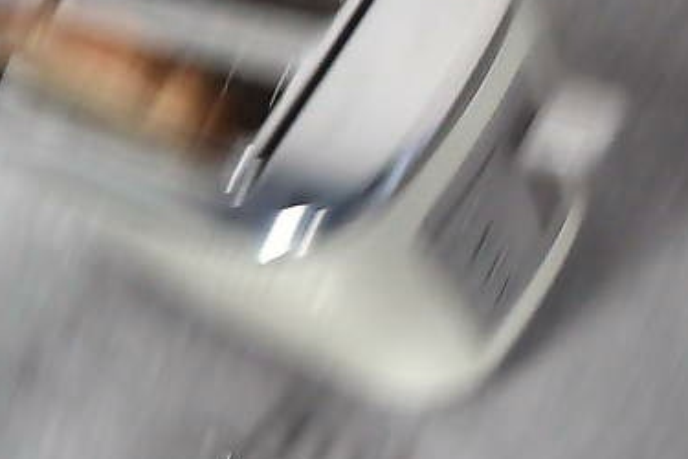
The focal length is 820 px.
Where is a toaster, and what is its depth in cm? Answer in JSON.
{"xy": [380, 219], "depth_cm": 25.9}
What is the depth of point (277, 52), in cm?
28.9
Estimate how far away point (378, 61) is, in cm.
26.6
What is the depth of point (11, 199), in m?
0.612
